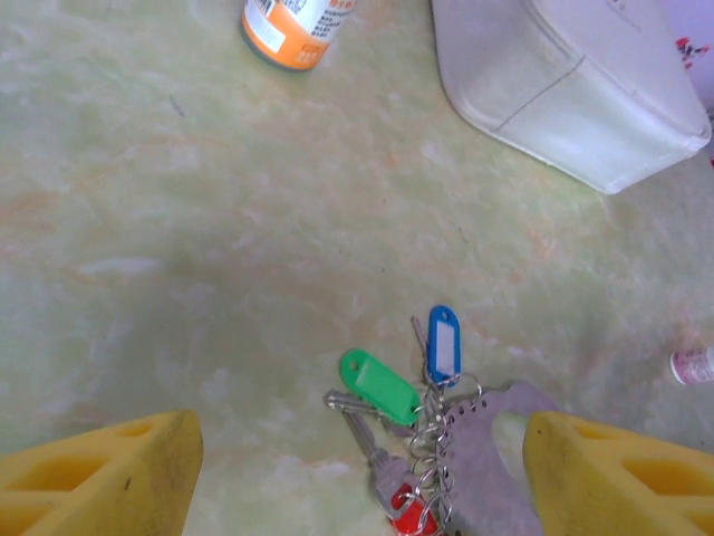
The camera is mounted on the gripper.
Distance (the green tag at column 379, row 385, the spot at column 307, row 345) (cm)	4.2
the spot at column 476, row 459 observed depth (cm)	23.4
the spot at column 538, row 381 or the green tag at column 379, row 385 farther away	spot at column 538, row 381
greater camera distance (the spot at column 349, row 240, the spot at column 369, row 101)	spot at column 369, row 101
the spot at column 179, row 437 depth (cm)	8.4
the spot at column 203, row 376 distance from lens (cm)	17.9
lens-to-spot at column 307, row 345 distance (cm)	20.9
